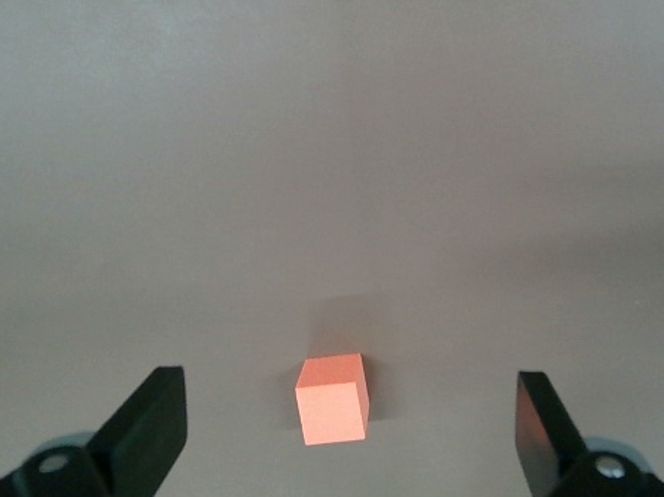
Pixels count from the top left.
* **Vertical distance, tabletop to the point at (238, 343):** 0.0 cm
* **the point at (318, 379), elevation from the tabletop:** 4.2 cm
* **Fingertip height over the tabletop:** 40.1 cm
